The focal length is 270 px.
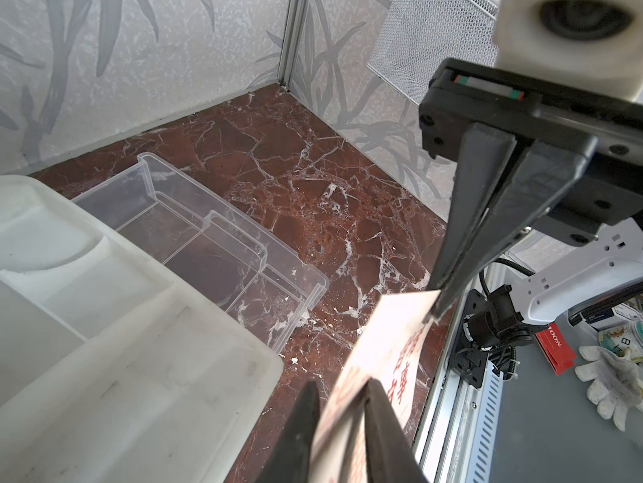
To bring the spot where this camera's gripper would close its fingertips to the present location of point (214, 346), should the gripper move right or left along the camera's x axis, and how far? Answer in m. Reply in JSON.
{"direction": "left", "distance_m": 0.089}

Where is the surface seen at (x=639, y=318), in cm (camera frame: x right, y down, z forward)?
(82.7, 18.6, 63.6)

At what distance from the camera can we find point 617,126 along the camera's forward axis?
9.5 cm

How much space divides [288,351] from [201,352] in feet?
0.780

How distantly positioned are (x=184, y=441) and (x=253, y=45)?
2.564 ft

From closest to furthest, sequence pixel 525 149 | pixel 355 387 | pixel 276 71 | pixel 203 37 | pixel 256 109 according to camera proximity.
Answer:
pixel 355 387 → pixel 525 149 → pixel 203 37 → pixel 256 109 → pixel 276 71

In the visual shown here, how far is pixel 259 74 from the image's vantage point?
77.6 centimetres

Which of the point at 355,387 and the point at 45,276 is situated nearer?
the point at 355,387

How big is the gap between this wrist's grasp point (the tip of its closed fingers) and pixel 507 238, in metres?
0.086

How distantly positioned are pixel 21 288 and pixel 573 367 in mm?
912

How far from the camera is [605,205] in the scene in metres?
0.117

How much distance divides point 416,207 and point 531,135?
63.5 cm

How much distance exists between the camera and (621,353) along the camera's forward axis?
0.611 meters

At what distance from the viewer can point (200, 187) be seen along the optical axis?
303 millimetres

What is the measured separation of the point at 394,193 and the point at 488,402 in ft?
1.560

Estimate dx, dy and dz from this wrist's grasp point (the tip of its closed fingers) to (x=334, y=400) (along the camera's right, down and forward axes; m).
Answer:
(-0.004, -0.010, -0.023)

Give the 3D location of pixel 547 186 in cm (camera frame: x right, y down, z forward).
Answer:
(8.7, -2.0, 9.7)

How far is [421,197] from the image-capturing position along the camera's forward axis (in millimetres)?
812

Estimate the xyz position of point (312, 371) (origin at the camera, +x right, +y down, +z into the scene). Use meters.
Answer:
(-0.012, 0.190, 0.427)

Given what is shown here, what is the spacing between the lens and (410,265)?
1.965ft

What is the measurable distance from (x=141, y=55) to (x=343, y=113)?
49.4 centimetres

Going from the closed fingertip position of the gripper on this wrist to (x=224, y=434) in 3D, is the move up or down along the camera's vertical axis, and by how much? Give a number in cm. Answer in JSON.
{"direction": "down", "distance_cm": 7.4}

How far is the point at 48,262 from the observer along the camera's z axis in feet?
0.691

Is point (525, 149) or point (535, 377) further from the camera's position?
point (535, 377)

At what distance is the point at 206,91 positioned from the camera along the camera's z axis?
66.8 cm

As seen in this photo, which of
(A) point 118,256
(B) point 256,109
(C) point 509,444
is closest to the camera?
(A) point 118,256

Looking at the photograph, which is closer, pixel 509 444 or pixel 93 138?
pixel 509 444
